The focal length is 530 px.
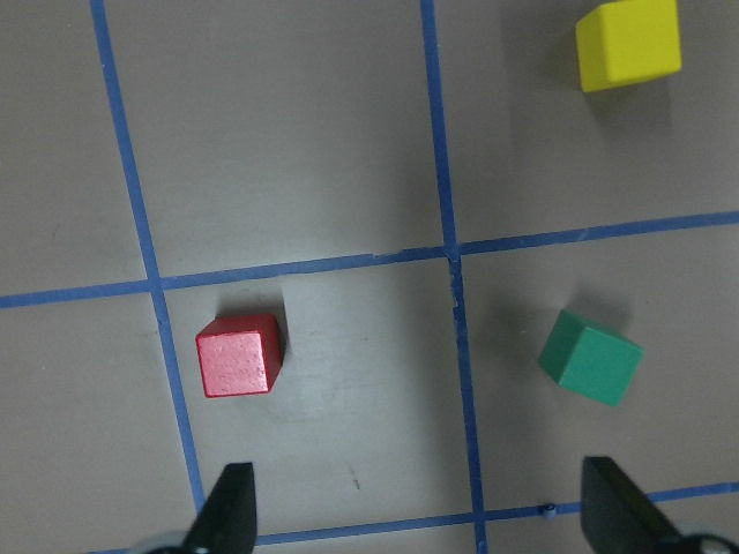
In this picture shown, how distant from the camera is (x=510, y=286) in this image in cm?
43.1

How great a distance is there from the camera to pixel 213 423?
17.84 inches

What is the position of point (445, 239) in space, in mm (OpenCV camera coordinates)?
(56, -29, 423)

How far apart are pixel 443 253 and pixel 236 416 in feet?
0.73

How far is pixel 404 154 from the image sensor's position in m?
0.41

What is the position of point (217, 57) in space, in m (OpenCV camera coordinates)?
(-0.116, -0.162, 0.394)

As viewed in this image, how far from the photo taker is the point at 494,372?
1.460ft

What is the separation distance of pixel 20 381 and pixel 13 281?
0.09 meters

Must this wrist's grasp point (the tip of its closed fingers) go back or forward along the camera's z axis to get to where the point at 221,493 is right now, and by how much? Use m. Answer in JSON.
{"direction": "back", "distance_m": 0.033}

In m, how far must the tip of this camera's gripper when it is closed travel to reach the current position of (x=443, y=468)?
0.32

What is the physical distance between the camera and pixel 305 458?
460 mm

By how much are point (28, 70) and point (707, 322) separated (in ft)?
1.86

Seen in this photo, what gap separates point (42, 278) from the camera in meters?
0.43

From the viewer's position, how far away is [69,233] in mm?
419

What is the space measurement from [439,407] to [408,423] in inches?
1.16

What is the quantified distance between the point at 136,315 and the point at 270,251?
12.3 cm

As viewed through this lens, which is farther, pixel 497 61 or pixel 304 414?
pixel 304 414

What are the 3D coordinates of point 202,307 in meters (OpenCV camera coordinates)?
(-0.139, 0.026, 0.433)

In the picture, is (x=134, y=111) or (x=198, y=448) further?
(x=198, y=448)

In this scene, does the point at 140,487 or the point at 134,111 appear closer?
the point at 134,111

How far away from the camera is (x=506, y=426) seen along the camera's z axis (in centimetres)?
45.5

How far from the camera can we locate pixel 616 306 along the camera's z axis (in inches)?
17.11

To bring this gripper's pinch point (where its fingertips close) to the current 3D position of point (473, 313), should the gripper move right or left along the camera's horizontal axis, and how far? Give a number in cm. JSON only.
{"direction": "right", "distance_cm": 6.9}

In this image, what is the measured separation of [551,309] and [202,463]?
32.2cm

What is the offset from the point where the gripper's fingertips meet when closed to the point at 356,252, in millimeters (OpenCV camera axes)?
(-27, -77, 264)
